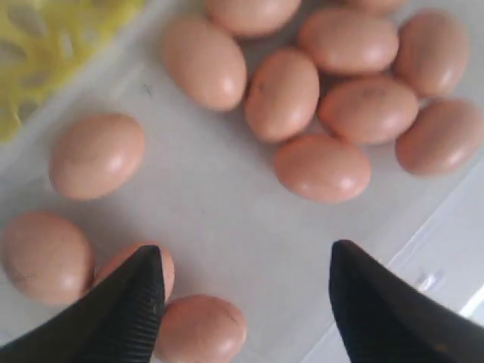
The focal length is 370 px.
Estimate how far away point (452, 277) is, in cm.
27.7
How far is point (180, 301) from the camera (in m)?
0.211
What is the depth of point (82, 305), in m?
0.082
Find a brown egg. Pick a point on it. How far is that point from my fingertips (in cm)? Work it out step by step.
Where the fingertips would meet: at (245, 271), depth ≈ 12.0 cm
Brown egg: at (48, 252), depth ≈ 20.2 cm
Forward = object depth - fingertip depth = 20.2 - 12.0 = 8.2 cm
Right of the fingertips ≈ -10.5 cm
Down from the fingertips ≈ 1.3 cm
Total distance = √(forward² + right² + down²) = √(8.2² + (-10.5)² + 1.3²) = 13.4 cm
